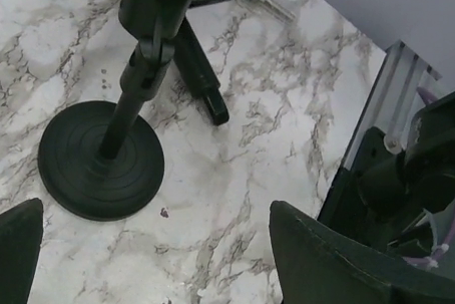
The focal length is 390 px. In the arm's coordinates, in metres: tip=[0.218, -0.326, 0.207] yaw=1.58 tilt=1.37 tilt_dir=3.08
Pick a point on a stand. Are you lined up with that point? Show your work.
Stand: at (100, 150)
Going straight down, the gripper lands at: (75, 290)
Gap right in the image ~ 0.004 m
Gap up in the image ~ 0.110 m
Image right, in the arm's axes = (cos(yaw), sin(yaw)) = (cos(1.58), sin(1.58)) = (-0.009, 1.000)
Image up, in the arm's axes = (-sin(yaw), cos(yaw)) = (-1.000, -0.009)
Move = gap right * image right + gap up * image up = 0.004 * (-0.009, 1.000) + 0.110 * (-1.000, -0.009) = (-0.110, 0.003) m
Goal = tip + move = (0.218, -0.326) + (-0.110, 0.003) = (0.108, -0.323) m
Distance to move = sqrt((-0.110)**2 + 0.003**2) = 0.110 m
Lined up (within 0.02 m)? 0.110 >= 0.02, so no
